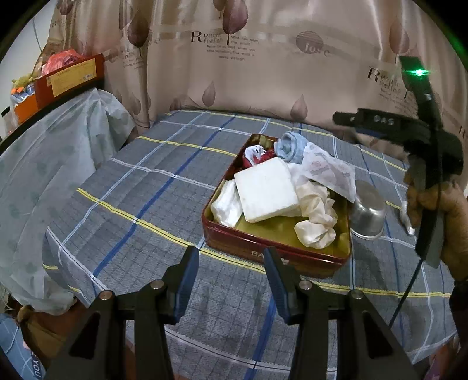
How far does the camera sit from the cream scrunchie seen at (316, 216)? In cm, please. Roughly 19.3 cm.
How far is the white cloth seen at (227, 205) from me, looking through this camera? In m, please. Roughly 0.228 m.
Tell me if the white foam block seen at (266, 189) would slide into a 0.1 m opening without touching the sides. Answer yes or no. Yes.
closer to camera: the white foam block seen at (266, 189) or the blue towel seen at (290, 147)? The white foam block.
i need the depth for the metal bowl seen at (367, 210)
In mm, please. Roughly 224 mm.
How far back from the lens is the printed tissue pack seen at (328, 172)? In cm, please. Roughly 22.6 cm.
